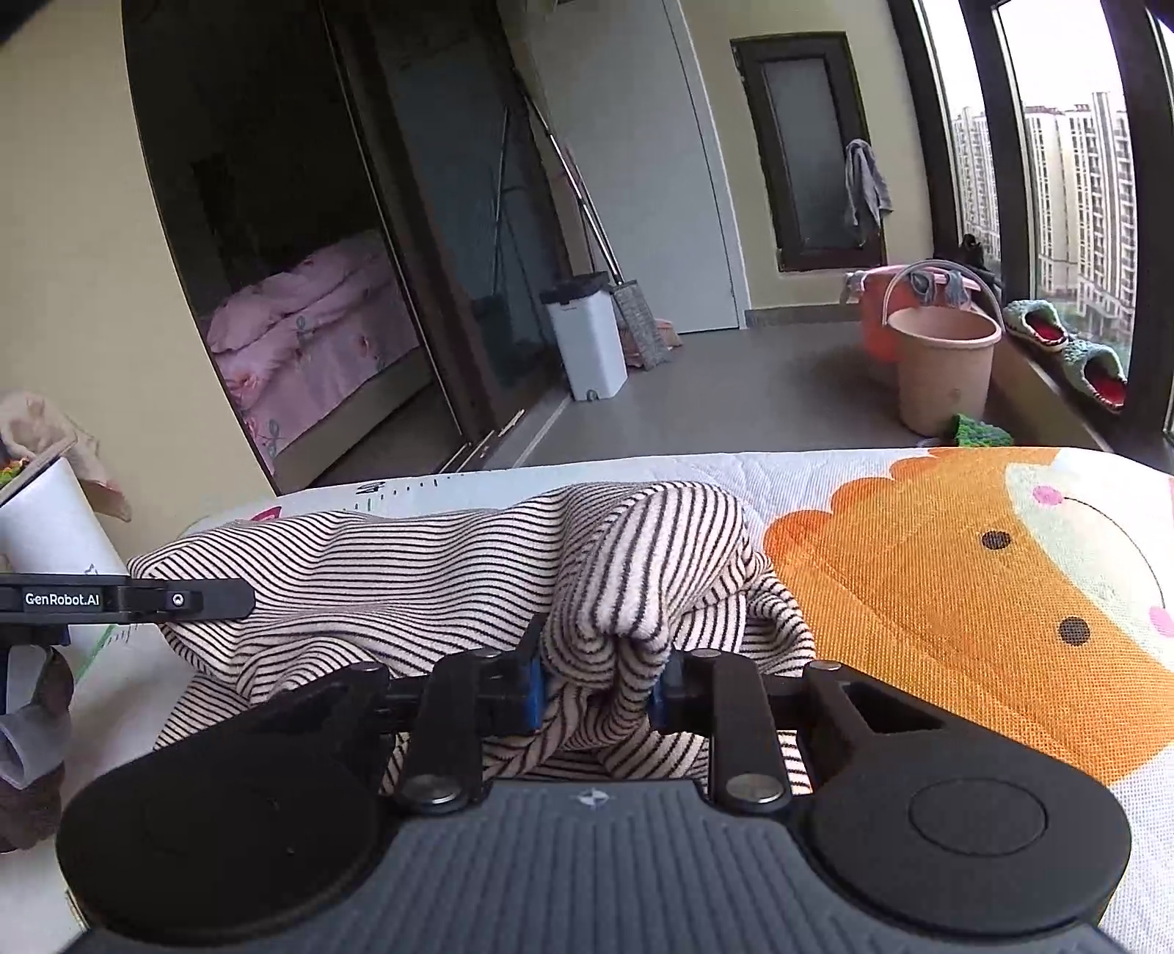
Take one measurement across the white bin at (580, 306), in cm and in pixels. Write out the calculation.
True size ≈ 20.4 cm
Opposite edges: (558, 345), (618, 332)
Size in pixels = √((618 - 558)² + (345 - 332)²) = 61 px
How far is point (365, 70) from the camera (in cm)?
101.0
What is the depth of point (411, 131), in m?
1.156
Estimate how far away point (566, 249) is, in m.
2.076
